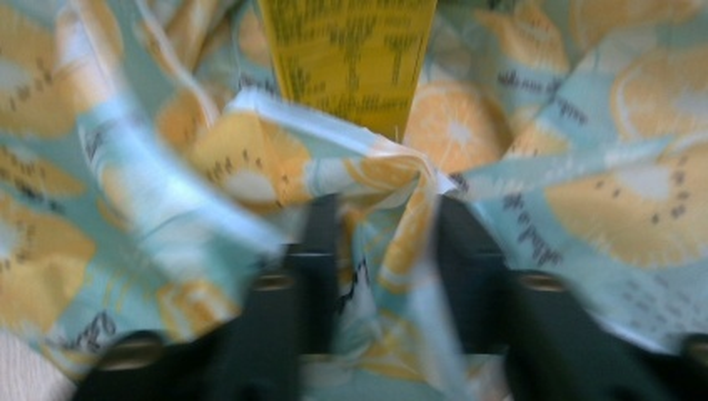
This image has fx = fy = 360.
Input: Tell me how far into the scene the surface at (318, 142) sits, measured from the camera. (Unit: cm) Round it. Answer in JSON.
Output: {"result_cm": 9}
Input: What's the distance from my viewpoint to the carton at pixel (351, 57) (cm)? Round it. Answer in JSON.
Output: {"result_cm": 10}
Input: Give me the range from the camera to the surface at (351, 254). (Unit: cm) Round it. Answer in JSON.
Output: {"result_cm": 9}
